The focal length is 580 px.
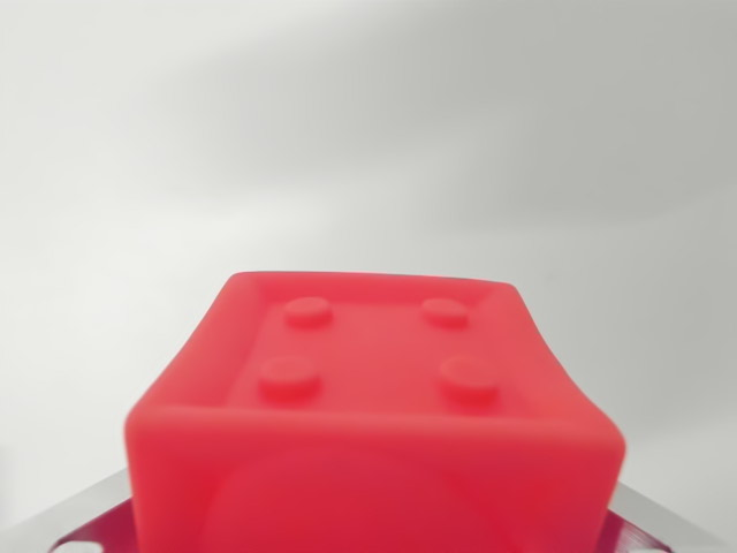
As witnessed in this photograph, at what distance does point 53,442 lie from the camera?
0.821ft

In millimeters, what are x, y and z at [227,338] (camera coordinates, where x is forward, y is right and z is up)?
(81, -21, -8)

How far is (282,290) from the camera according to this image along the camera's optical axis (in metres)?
0.10

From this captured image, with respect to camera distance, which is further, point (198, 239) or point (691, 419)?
point (691, 419)

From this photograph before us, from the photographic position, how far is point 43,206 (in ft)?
0.73

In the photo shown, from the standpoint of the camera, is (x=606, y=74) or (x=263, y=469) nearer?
(x=263, y=469)

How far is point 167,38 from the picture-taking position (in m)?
0.20

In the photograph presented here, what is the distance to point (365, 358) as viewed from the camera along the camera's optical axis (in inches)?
3.09

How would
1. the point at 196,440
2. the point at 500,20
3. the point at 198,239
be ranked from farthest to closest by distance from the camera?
the point at 198,239, the point at 500,20, the point at 196,440

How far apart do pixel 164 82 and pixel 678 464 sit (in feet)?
0.84

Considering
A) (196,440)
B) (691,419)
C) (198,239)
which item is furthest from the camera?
(691,419)

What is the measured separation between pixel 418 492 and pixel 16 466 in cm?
25.2

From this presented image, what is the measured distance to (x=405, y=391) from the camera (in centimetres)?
7.2

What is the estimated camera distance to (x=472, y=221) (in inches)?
8.75

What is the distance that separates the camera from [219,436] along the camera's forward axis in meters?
0.07

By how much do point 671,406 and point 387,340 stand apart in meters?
0.20

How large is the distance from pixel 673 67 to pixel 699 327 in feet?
0.33

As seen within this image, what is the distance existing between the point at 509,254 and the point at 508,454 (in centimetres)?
16.6

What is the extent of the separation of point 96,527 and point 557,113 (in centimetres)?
19.1

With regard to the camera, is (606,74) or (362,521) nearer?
(362,521)

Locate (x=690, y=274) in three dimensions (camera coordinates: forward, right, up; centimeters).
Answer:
(22.8, 12.1, 0.1)

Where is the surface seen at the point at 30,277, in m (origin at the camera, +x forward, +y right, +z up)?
(0.229, -0.135, 0.000)

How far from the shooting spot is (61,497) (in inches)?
10.15
